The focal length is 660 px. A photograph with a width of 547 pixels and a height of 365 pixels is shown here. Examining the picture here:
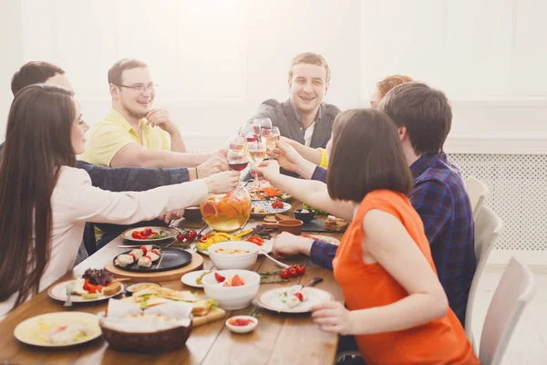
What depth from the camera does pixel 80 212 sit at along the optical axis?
2.07m

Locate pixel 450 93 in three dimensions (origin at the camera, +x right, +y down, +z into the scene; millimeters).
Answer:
(1274, -639, 4777)

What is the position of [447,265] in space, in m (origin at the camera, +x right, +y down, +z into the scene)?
(0.54, 0.26, 2.09)

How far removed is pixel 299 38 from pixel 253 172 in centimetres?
221

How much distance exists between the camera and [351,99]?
15.5ft

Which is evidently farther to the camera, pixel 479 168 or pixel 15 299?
pixel 479 168

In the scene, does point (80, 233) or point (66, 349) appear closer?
point (66, 349)

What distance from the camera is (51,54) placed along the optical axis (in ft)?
17.0

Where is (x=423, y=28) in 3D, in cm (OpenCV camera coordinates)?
(108, -110, 477)

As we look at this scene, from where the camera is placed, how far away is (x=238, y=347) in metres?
1.47

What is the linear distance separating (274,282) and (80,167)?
4.56 feet

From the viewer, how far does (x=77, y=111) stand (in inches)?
85.0

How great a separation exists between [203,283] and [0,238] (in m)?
0.72

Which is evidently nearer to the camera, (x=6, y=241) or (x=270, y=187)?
(x=6, y=241)

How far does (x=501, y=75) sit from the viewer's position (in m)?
4.72

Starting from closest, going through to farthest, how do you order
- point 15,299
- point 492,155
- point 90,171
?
point 15,299
point 90,171
point 492,155

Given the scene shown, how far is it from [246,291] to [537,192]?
11.7 feet

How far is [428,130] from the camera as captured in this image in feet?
6.87

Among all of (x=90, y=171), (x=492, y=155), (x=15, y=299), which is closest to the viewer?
(x=15, y=299)

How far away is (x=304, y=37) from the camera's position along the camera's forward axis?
15.4 feet

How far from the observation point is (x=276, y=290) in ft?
5.81

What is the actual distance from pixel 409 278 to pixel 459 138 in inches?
128

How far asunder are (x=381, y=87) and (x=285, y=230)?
3.64ft
